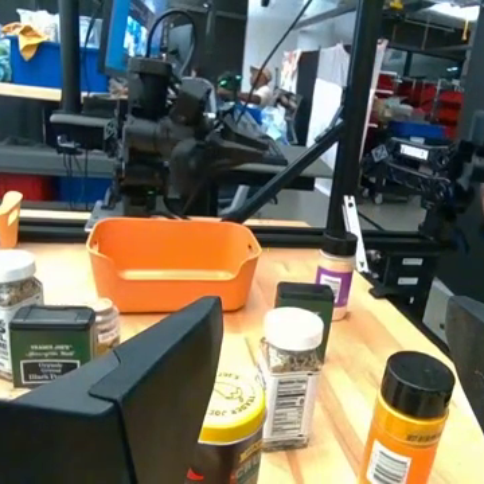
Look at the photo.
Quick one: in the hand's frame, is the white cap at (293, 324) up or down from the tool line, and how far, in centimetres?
Go 10.8 cm down.

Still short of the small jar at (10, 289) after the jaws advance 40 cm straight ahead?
No

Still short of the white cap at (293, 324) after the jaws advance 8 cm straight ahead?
Yes

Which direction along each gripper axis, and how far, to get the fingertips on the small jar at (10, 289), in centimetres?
Move the gripper 25.1 cm to the left, 10.5 cm down and 23.5 cm forward.

